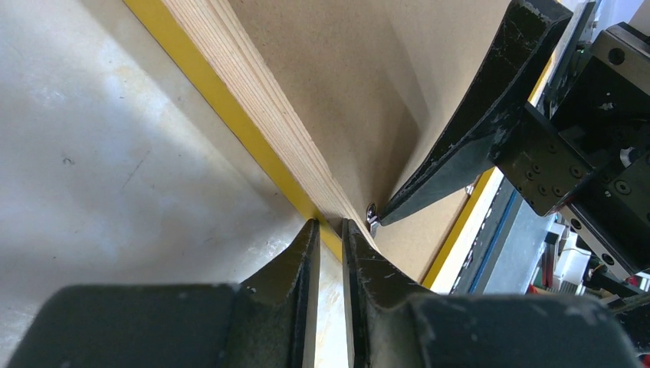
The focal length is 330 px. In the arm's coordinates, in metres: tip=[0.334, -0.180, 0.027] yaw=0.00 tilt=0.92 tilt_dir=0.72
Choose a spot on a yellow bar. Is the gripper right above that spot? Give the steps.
Yellow bar: at (175, 42)
Where the gripper would land: (325, 225)
Offset right in the picture ≈ -0.055 m
Offset up in the picture ≈ 0.074 m
Picture right, in the arm's axes = (cos(yaw), sin(yaw)) = (cos(0.00), sin(0.00)) = (1.000, 0.000)
Picture up, in the arm's axes = (-sin(yaw), cos(yaw)) = (0.000, 1.000)
Move = offset right × picture right + offset up × picture up = -0.055 × (1.000, 0.000) + 0.074 × (0.000, 1.000) = (-0.055, 0.074) m
Target = tip + move = (0.334, -0.180) + (-0.055, 0.074) = (0.279, -0.106) m
Length of the move = √((-0.055)² + 0.074²) = 0.092 m
Lined up (within 0.02 m)? 0.092 ≥ 0.02, so no
